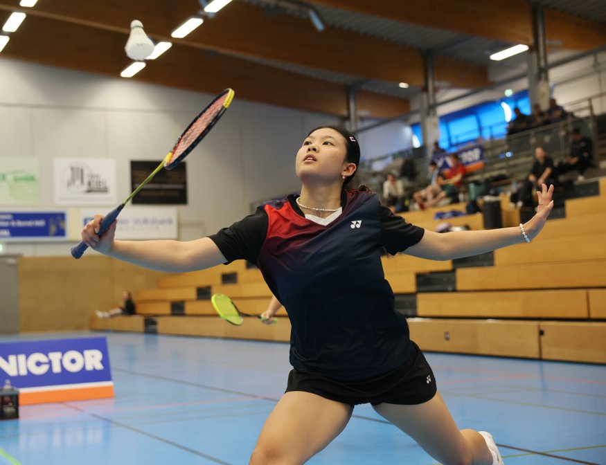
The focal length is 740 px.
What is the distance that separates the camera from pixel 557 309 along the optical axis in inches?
342

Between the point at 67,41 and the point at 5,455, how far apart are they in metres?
17.4

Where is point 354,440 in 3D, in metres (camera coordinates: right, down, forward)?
(0.32, 1.27, 4.48)

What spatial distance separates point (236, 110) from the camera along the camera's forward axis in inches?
924

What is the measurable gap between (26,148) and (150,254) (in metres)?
19.5

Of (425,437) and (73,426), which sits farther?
(73,426)

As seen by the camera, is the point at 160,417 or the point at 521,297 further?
the point at 521,297

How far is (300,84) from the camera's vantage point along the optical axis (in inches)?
938

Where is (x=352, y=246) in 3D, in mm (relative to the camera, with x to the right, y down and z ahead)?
(176, 50, 2592)

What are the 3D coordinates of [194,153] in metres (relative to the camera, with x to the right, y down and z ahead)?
(-3.32, -2.44, 22.61)

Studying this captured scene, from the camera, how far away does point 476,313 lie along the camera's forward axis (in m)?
9.91

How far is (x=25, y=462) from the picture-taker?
4.09 m

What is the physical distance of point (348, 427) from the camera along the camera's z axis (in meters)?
4.91

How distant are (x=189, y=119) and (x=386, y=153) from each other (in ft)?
24.7

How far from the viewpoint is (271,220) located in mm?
2691

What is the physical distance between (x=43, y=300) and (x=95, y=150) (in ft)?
15.0

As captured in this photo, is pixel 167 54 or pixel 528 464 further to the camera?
pixel 167 54

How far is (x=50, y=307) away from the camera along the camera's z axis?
21.1m

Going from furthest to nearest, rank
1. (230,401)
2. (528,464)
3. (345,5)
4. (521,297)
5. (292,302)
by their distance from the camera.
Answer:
(345,5) → (521,297) → (230,401) → (528,464) → (292,302)

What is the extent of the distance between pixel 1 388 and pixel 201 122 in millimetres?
4188

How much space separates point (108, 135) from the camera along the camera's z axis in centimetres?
2161

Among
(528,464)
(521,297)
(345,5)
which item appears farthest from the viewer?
(345,5)

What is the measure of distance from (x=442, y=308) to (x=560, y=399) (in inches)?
191
